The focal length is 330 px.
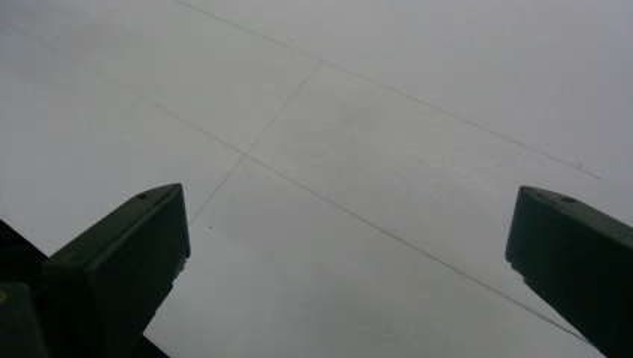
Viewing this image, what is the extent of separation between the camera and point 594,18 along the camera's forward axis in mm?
245

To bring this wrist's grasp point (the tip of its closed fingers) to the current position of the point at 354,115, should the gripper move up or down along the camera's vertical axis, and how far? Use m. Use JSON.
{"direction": "up", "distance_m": 0.048}

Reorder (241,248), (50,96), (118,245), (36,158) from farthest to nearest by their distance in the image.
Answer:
(50,96) → (36,158) → (241,248) → (118,245)

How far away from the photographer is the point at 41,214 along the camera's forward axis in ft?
0.63

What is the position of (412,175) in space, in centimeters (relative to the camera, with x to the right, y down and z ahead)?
(5.8, -0.2, 19.4)

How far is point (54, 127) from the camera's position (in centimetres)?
22.1

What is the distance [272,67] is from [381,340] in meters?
0.19

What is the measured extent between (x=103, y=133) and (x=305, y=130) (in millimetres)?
136

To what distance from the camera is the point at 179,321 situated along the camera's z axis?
6.43 inches

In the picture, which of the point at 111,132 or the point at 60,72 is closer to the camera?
the point at 111,132

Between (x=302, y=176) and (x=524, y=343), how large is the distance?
5.53 inches

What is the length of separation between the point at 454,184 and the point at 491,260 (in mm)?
46

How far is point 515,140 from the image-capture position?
201 mm

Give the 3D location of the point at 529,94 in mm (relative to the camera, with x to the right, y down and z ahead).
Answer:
(143, -57, 217)

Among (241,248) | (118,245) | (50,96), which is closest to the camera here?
(118,245)

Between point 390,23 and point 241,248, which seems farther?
point 390,23

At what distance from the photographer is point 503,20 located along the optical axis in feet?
0.82

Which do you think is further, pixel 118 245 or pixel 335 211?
pixel 335 211

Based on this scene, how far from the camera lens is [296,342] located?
0.515ft

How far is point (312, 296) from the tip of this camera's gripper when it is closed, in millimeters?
77

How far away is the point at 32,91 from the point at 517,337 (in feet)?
1.13

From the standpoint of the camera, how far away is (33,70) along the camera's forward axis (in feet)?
0.80

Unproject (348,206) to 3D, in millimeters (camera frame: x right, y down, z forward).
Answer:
(19, 16, 187)

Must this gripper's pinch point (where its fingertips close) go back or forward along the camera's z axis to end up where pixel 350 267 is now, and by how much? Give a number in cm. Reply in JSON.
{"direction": "forward", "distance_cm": 5.9}

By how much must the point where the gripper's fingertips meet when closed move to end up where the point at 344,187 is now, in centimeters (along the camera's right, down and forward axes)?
(0.8, -0.1, 8.0)

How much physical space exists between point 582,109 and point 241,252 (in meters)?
0.23

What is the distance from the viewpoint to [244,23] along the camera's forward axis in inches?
10.24
